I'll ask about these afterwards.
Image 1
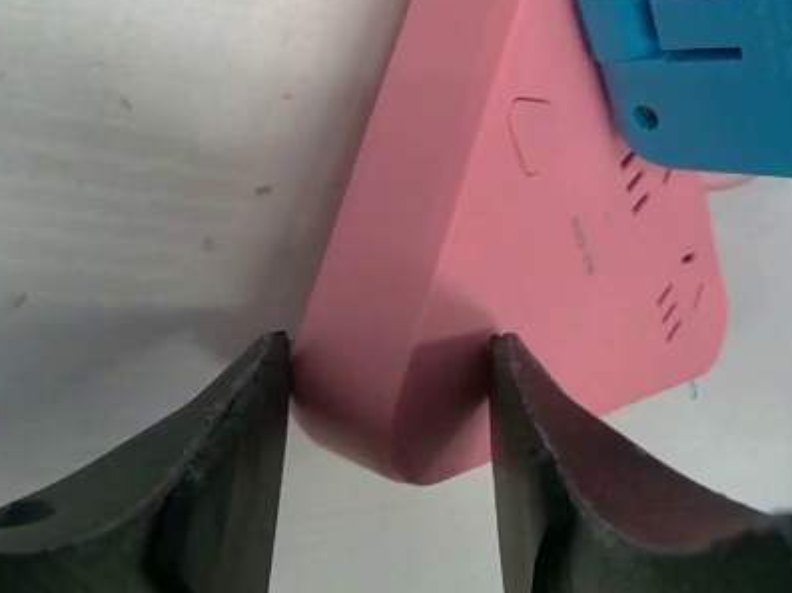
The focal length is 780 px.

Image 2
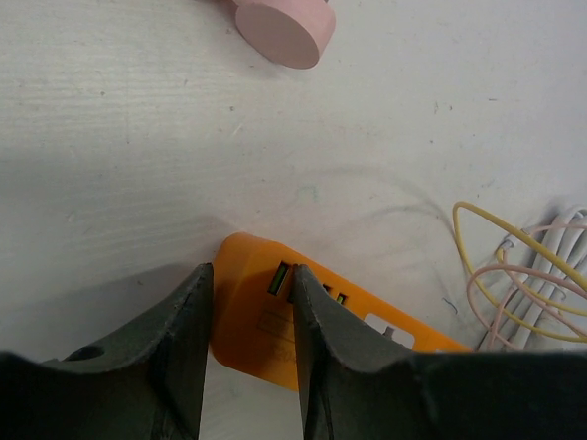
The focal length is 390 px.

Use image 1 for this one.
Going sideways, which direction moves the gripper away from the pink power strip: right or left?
left
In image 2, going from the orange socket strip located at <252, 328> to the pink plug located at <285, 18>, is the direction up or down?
up
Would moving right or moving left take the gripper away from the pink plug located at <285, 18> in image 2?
left
